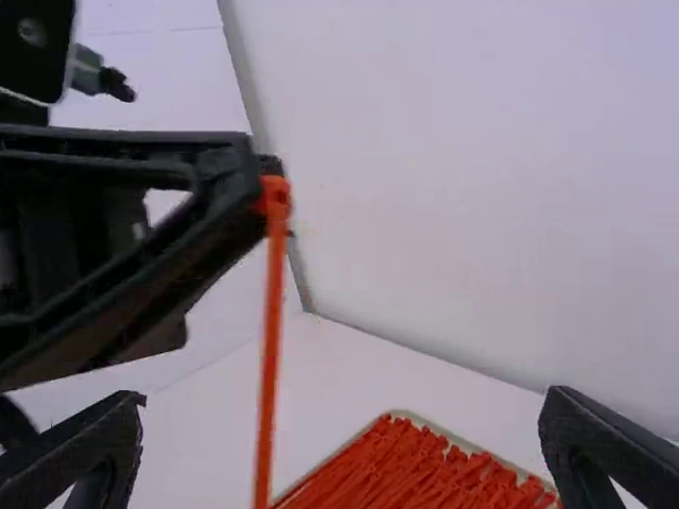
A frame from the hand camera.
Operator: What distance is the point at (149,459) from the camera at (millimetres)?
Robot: 594 millimetres.
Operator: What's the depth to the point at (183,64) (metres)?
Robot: 0.749 metres.
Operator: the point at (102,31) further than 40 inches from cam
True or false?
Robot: False.
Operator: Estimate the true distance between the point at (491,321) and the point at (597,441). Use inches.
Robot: 21.6 inches.
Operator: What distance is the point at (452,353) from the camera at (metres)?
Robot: 0.677 metres.
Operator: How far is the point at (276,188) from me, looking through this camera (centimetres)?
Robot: 9.2 centimetres.
